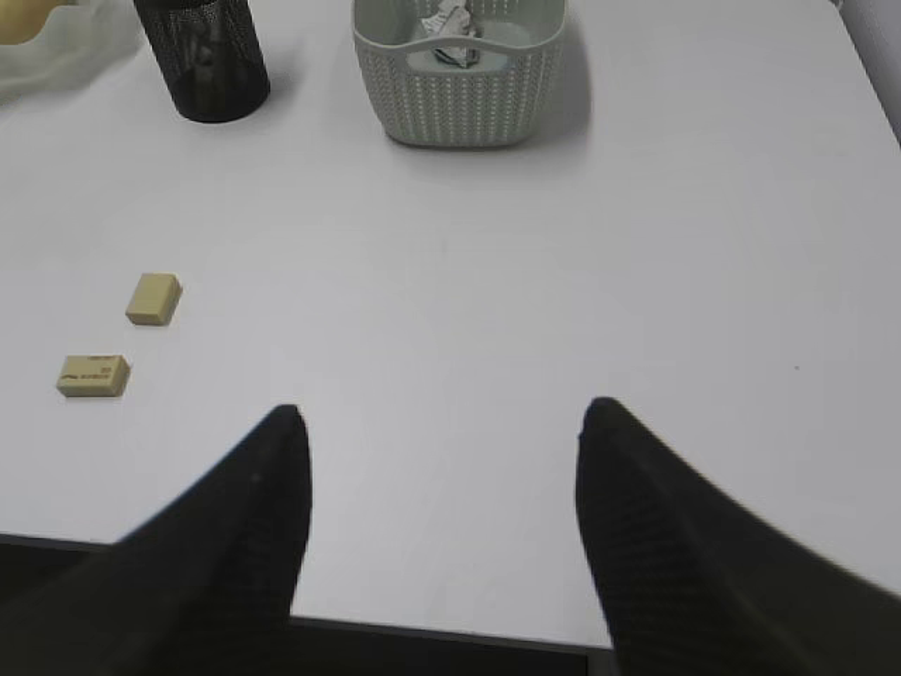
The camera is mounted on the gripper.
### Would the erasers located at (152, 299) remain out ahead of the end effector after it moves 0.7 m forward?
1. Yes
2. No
2

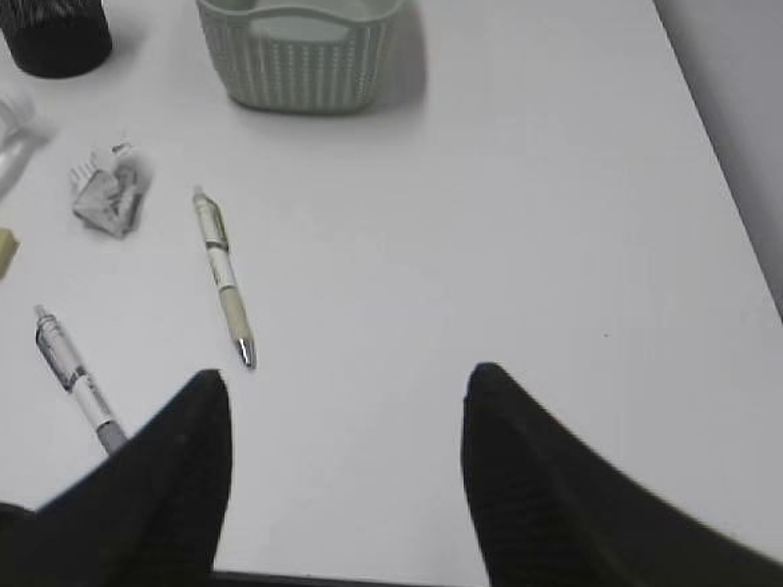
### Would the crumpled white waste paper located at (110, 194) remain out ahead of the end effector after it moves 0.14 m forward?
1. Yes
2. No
1

